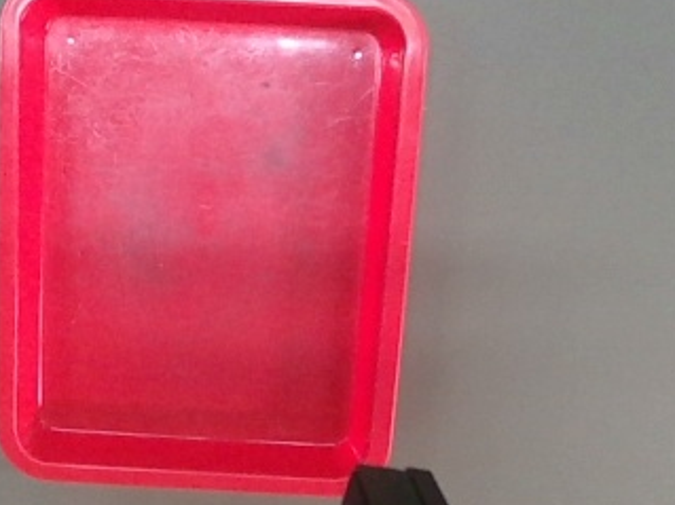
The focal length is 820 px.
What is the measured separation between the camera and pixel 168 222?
0.54 m

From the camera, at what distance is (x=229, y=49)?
20.62 inches

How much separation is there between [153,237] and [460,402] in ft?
0.79

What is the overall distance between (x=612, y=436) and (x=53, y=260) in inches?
16.00

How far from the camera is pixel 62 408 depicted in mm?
555

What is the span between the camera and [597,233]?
57.8 cm

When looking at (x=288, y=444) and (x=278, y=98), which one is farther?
(x=288, y=444)

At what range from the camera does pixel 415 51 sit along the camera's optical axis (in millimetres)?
514

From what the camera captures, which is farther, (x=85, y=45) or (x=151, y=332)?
(x=151, y=332)

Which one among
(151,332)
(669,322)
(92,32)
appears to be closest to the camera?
(92,32)

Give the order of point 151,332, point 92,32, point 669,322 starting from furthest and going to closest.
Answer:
point 669,322 → point 151,332 → point 92,32

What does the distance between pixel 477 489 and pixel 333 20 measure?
341 millimetres

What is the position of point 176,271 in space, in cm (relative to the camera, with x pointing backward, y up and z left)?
(-54.6, -1.3, 10.9)

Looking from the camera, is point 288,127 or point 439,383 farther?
point 439,383

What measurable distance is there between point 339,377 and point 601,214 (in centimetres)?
20.7

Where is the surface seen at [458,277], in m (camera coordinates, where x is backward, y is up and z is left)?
(-0.572, -0.017, -0.079)

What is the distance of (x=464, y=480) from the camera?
60.0 cm

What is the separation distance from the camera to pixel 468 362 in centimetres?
58.4

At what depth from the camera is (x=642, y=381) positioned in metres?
0.60

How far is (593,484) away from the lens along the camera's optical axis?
0.61m

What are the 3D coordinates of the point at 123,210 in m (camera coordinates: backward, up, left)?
(-0.534, 0.028, 0.143)

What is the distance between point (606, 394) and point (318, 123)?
275 mm

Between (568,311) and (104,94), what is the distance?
1.132 feet
